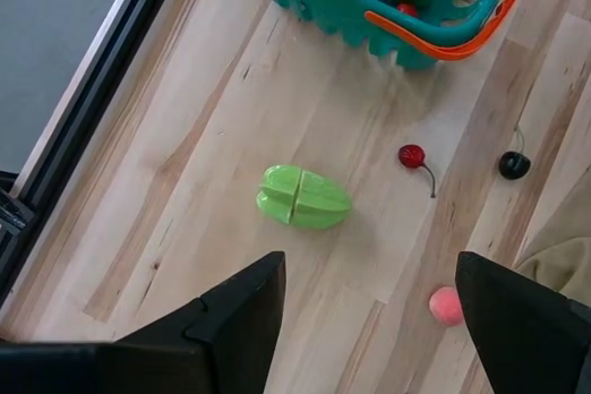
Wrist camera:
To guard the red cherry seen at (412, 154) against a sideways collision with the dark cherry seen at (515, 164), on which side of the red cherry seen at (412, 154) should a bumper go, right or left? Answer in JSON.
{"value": "right"}
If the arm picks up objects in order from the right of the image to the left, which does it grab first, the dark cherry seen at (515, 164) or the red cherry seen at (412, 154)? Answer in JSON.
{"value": "the dark cherry"}
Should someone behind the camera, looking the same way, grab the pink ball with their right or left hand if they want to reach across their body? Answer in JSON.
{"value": "left"}
